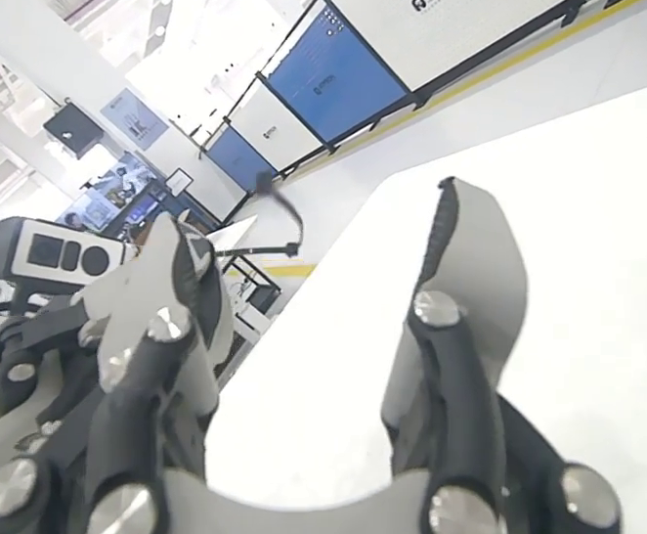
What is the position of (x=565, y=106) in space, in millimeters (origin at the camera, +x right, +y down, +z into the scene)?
(1047, -701, 1771)

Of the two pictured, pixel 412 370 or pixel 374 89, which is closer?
pixel 412 370

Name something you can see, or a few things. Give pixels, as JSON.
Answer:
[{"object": "zip tie", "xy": [294, 220]}]

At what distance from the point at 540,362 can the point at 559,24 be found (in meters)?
2.69

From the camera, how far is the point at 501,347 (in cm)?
8.6

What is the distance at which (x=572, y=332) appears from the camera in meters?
0.28

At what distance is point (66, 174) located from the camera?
467.0cm

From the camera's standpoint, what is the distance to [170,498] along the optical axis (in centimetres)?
6.7

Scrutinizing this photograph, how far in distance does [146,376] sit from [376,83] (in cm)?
344.2

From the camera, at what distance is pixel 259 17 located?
558.2cm

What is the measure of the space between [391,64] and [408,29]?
0.31 metres

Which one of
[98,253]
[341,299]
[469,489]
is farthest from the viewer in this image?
[341,299]

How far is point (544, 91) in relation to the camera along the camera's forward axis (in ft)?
6.45

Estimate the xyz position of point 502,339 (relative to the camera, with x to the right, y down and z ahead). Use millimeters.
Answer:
(35, 14, 87)

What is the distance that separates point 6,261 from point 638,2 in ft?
8.50

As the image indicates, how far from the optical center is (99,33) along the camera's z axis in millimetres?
5055

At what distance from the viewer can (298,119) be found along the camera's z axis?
397.4 cm

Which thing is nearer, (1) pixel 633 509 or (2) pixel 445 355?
(2) pixel 445 355
